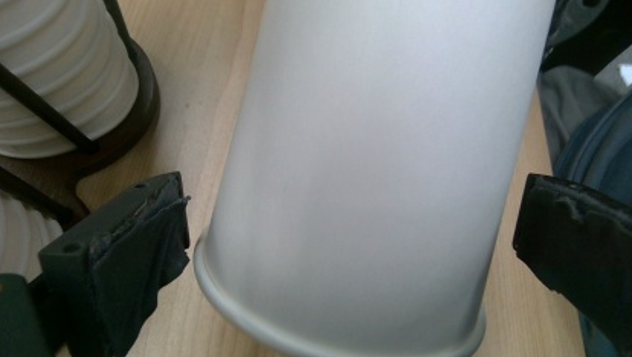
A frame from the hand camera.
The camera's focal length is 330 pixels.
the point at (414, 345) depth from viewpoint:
0.063 meters
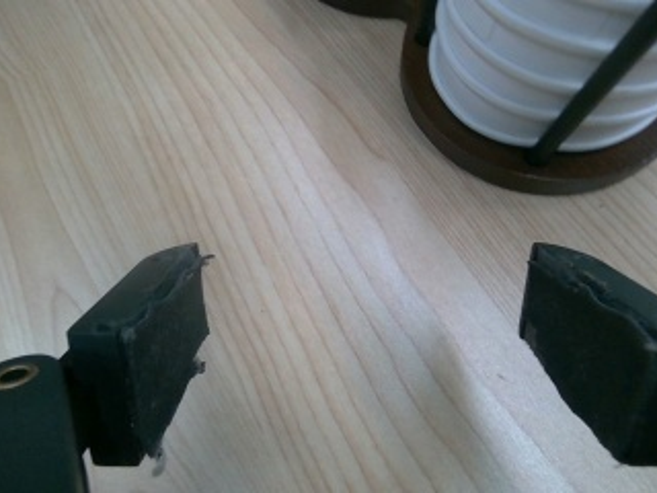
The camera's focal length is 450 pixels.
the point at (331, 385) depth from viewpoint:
0.143 meters
